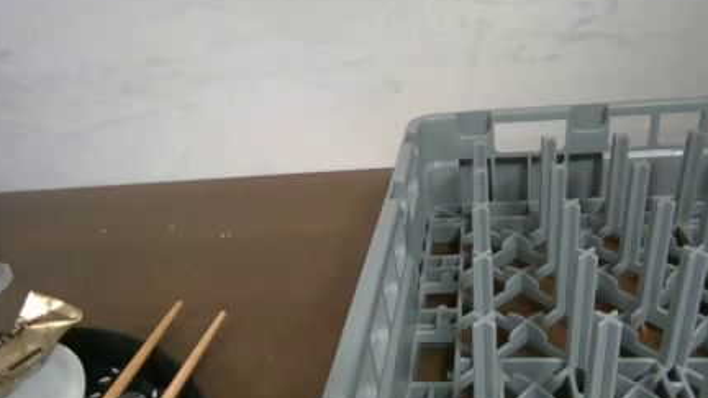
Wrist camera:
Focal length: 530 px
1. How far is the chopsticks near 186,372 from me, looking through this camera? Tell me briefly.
The range from the camera to the chopsticks near 186,372 is 13.5 in.
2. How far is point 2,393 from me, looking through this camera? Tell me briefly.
The range from the camera to point 2,393 is 14.1 in.
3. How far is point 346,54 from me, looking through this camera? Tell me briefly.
The range from the camera to point 346,54 is 23.4 in.
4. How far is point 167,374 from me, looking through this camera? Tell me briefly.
The range from the camera to point 167,374 is 13.7 in.
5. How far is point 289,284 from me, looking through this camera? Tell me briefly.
The range from the camera to point 289,284 is 18.0 in.
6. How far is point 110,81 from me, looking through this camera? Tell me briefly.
The range from the camera to point 110,81 is 25.7 in.
